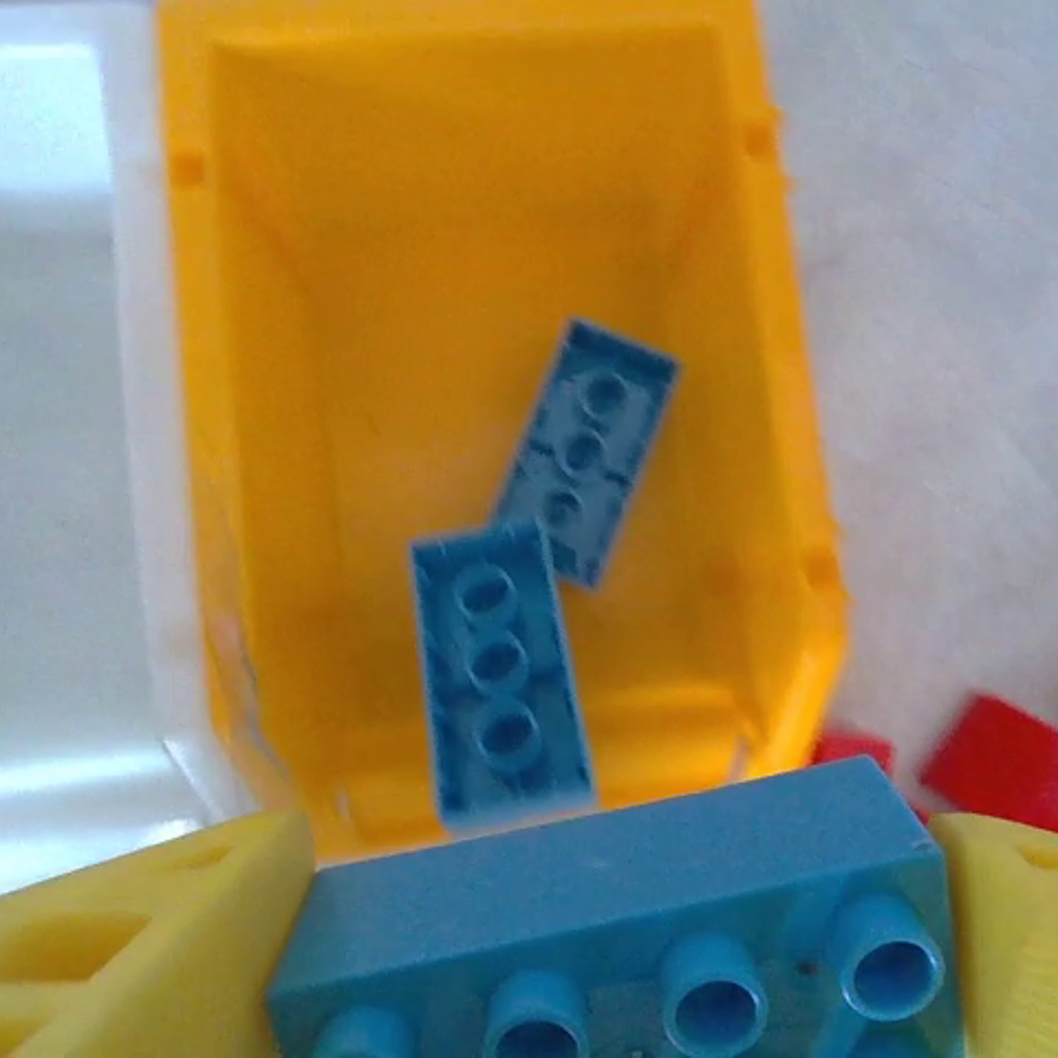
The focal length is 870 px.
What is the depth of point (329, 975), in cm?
7.6
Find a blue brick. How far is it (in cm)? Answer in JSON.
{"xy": [768, 920], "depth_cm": 7.8}
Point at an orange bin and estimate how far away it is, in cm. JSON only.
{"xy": [415, 181], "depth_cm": 22.0}
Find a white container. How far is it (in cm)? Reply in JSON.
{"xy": [71, 754], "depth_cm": 22.8}
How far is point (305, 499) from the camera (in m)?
0.205
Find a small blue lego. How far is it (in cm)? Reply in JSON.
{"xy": [596, 419], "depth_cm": 22.1}
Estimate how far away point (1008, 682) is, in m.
0.254
